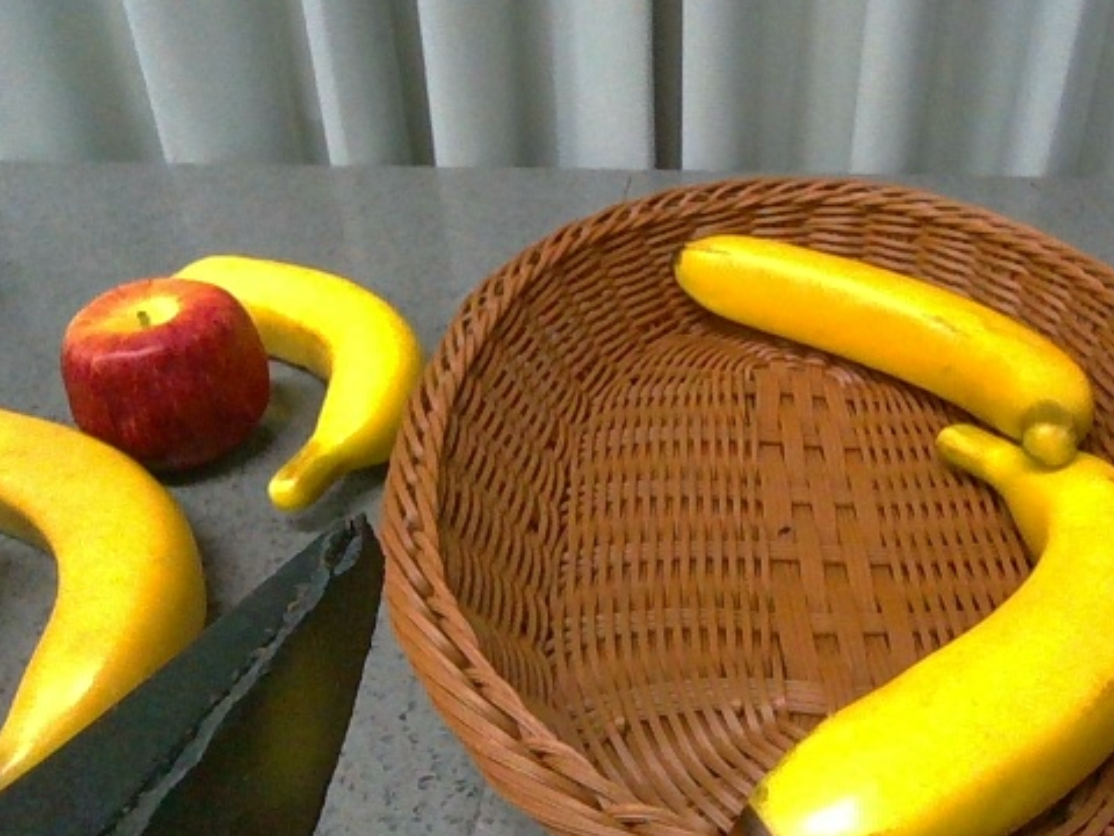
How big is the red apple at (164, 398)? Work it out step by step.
True size ≈ 7.5 cm
Opposite edges: (164, 279), (164, 470)
Apparent size = 470 − 279 = 191 px
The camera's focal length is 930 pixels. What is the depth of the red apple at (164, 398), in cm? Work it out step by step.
Depth = focal length × true size / apparent size = 930 × 7.5 / 191 = 36.5 cm
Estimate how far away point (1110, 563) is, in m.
0.253
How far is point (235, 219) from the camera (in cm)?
57.7
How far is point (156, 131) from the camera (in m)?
0.704
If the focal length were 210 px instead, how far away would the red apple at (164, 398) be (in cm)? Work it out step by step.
Depth = focal length × true size / apparent size = 210 × 7.5 / 191 = 8.2 cm
